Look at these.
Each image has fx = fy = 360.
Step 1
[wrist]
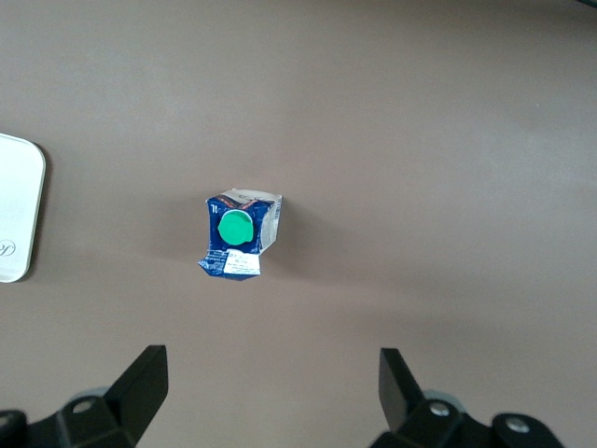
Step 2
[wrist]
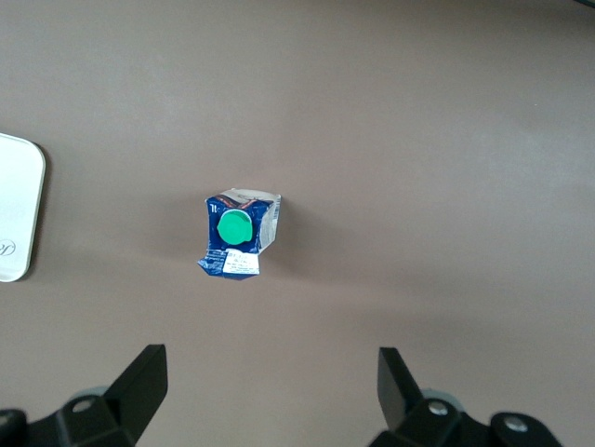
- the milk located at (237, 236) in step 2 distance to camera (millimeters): 353
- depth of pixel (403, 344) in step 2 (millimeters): 574
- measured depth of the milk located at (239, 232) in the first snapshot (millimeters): 352
